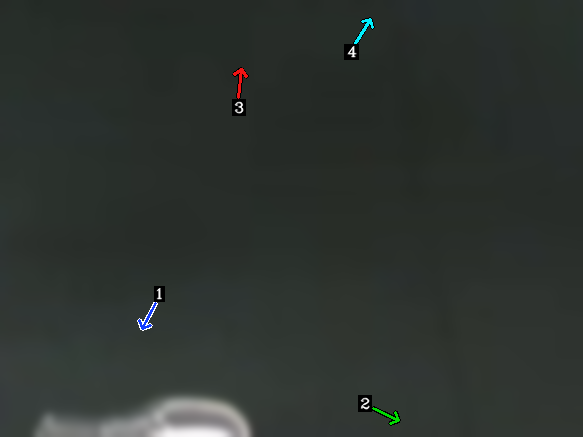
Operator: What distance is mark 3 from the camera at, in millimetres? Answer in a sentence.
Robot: The camera is 833 mm from mark 3.
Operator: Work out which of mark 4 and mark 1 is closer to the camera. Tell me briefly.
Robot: Mark 1, I think.
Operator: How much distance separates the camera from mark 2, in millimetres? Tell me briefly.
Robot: 607 mm.
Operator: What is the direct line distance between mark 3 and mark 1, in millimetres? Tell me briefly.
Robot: 261 mm
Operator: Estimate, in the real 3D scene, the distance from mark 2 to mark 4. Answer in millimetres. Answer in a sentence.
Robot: My estimate is 389 mm.
